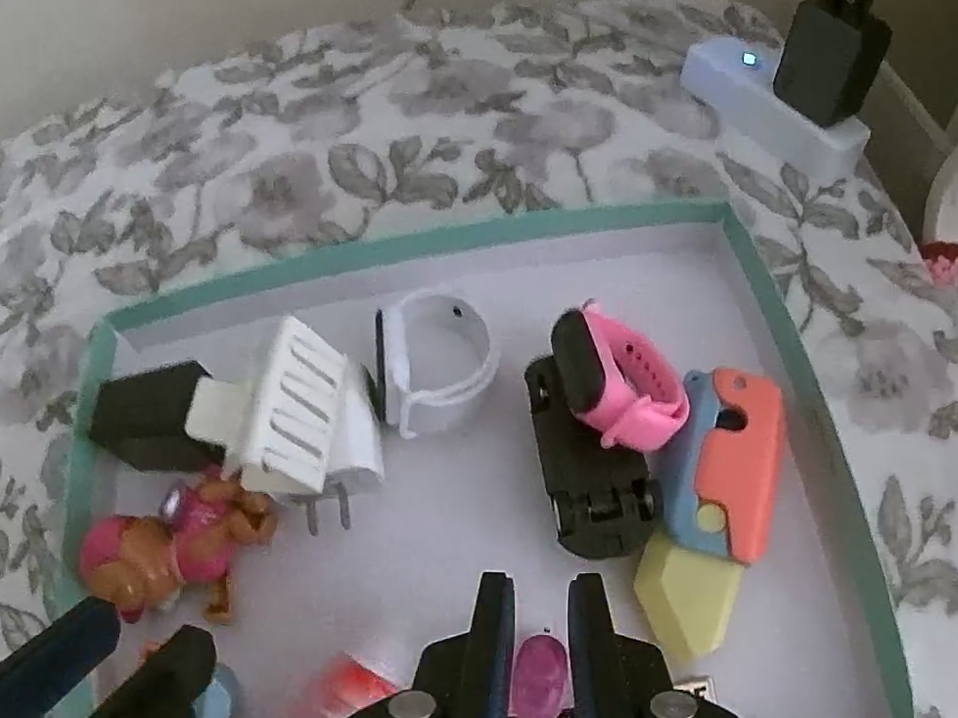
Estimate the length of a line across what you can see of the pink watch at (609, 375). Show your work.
Physical size ≈ 5.5 cm
Edges: (557, 320), (669, 438)
Size in pixels = √((669 - 557)² + (438 - 320)²) = 163 px
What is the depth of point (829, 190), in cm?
28.8
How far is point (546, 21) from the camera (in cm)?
36.1
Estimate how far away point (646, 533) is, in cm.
18.7
